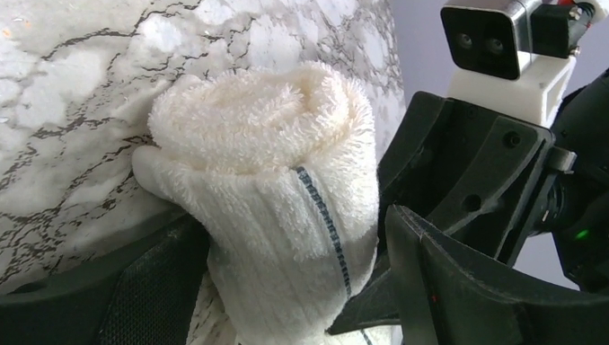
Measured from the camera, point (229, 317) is 16.1 cm away.
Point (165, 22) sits 15.2 cm from the camera.
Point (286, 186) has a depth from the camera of 11.1 cm.
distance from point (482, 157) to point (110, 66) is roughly 15.2 cm
